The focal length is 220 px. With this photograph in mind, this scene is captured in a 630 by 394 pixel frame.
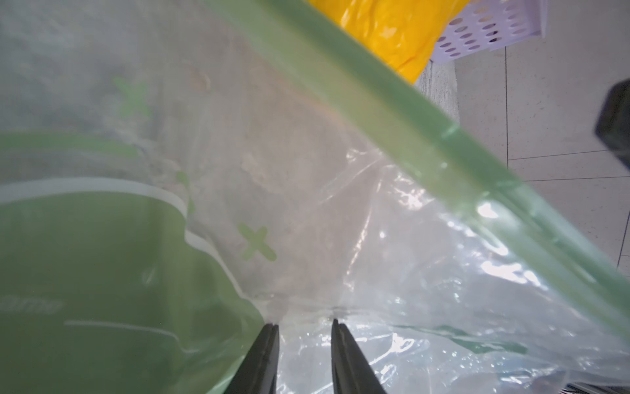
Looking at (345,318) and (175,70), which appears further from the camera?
(345,318)

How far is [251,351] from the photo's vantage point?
0.07 m

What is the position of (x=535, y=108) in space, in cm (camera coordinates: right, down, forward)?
(31.5, -12.6, 30.2)

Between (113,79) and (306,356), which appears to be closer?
(113,79)

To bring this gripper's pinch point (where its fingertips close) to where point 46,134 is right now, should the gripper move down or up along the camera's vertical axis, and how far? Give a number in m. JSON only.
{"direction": "up", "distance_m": 0.068}

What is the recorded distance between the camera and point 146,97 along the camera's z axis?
0.07 m

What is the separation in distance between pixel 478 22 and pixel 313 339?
0.23m

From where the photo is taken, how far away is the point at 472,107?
34.3cm

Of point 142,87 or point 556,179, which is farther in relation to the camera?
point 556,179

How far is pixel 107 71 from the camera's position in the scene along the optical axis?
0.06 meters

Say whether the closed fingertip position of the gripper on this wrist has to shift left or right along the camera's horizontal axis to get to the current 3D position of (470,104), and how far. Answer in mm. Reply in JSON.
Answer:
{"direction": "right", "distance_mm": 256}

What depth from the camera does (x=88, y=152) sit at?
0.06 metres

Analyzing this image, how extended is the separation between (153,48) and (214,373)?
0.11 meters

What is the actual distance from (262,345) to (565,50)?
1.427 feet

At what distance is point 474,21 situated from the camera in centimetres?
16.0

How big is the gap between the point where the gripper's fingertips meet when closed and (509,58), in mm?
412

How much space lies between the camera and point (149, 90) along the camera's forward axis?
0.07 meters

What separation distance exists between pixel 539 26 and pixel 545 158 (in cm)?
23.7

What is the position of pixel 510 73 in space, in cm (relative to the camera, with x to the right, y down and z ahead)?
(28.0, -17.0, 30.1)

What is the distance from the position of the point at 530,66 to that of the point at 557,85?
0.04 m

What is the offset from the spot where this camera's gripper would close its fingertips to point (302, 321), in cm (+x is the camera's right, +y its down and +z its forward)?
(-0.2, 0.5, 1.8)

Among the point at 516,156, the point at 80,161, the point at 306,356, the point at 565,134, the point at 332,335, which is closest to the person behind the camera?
the point at 80,161

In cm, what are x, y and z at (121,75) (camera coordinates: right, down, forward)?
(-5.6, -3.7, 6.7)

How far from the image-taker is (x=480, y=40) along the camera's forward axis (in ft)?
0.59

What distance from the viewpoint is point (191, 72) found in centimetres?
8.0

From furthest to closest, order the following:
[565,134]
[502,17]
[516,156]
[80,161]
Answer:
[516,156] → [565,134] → [502,17] → [80,161]

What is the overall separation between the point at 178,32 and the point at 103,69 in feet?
0.09
